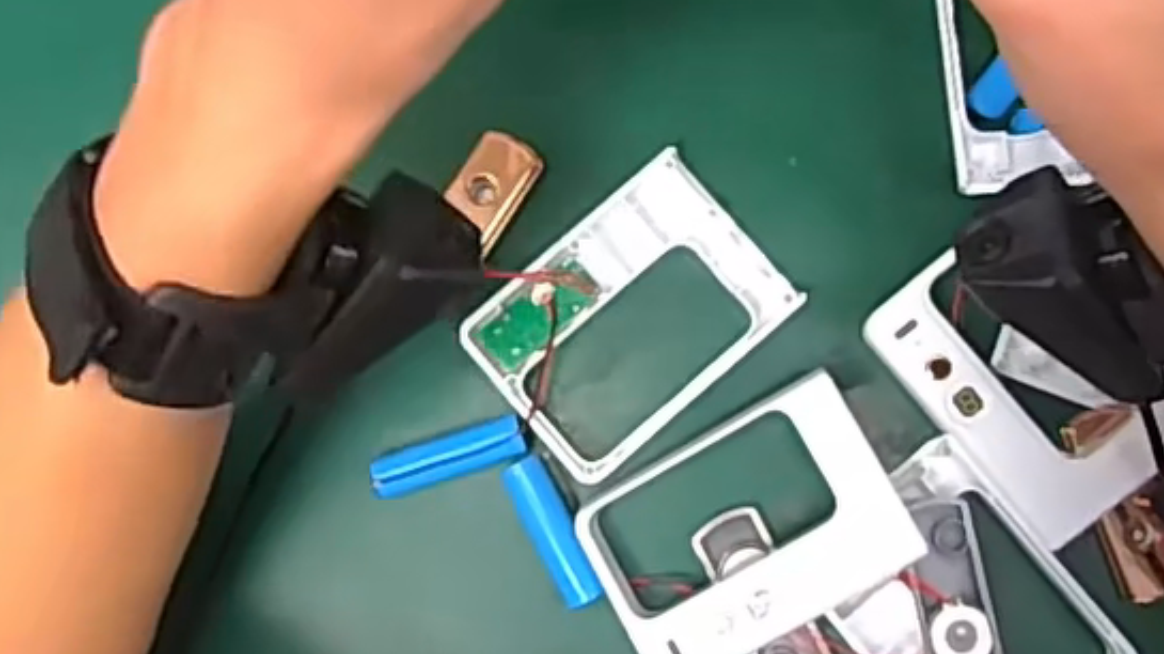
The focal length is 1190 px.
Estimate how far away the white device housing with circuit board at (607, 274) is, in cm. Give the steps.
Endpoints: (519, 414), (738, 223)
Physical size ≈ 9.4 cm
Size in the image = √((738 - 519)² + (414 - 223)²) = 291 px
Depth = focal length · physical size / size in the image = 1190 · 9.4 / 291 = 38.4 cm
